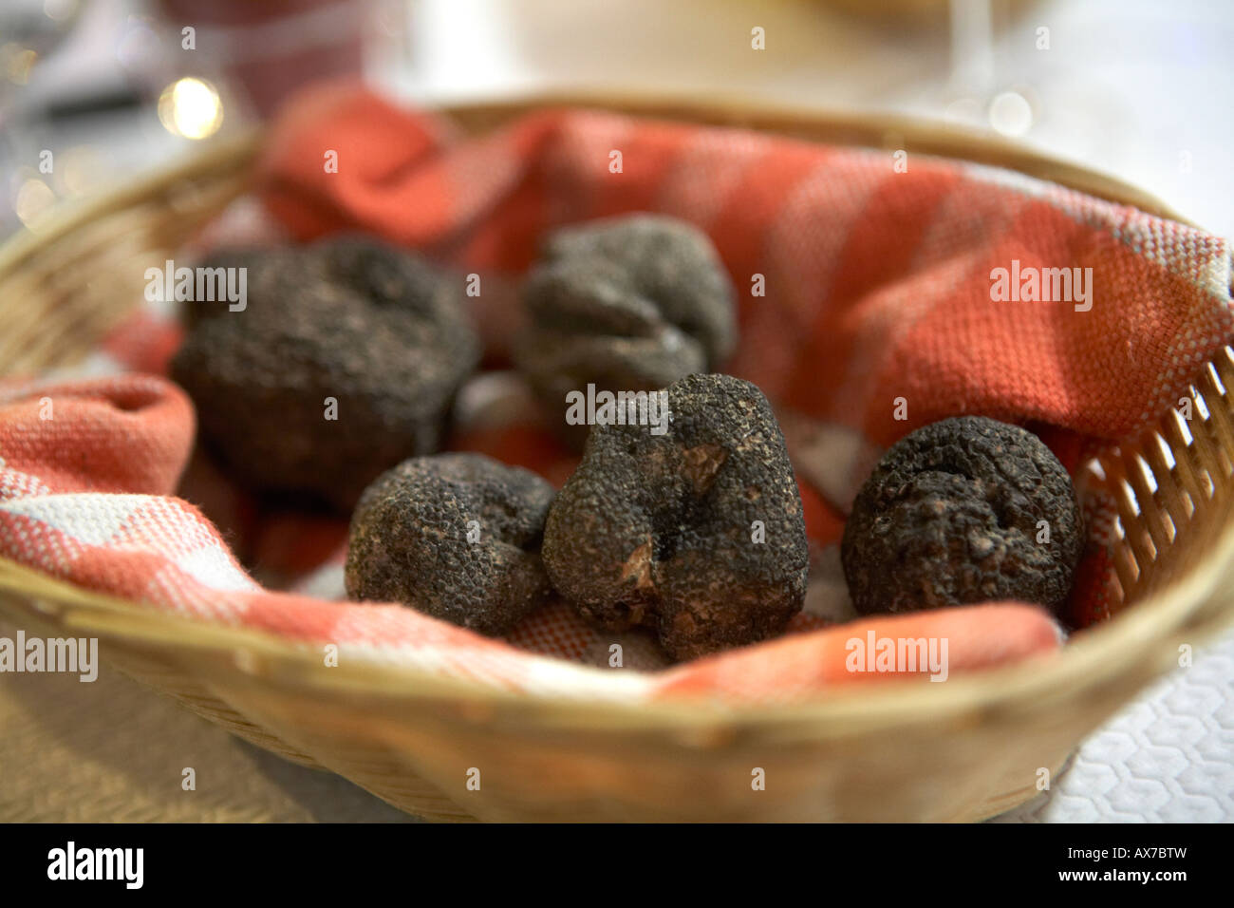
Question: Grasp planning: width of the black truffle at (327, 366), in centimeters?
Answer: The black truffle at (327, 366): about 6.0 cm.

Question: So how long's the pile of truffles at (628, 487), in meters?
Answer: About 0.170 m, I think.

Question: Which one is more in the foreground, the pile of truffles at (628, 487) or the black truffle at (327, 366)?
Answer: The pile of truffles, it seems.

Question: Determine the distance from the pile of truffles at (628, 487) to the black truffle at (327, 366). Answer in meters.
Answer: Estimated: 0.079 m.

